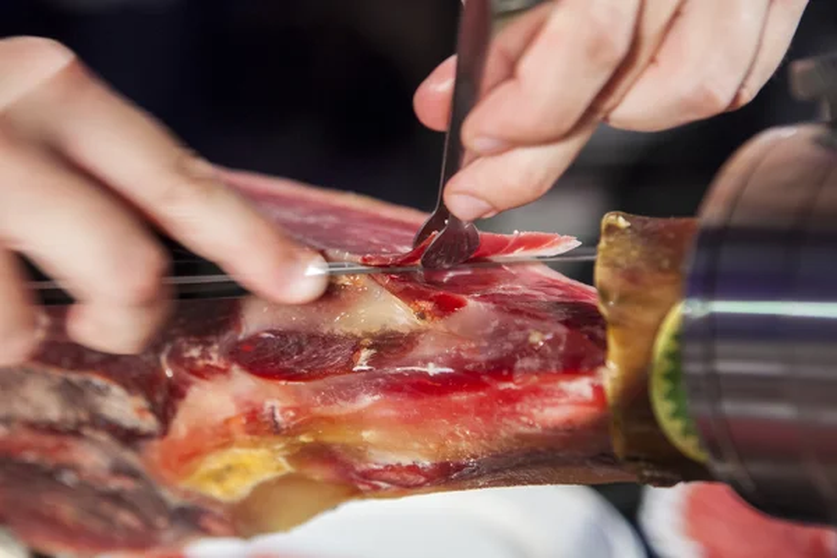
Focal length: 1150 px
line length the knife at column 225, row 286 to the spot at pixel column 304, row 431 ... 2.2 inches
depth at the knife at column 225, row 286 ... 13.4 inches
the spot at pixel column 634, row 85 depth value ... 13.8 inches
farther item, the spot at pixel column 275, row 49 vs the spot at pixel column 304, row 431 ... The spot at pixel column 275, row 49
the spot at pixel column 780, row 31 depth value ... 14.3 inches
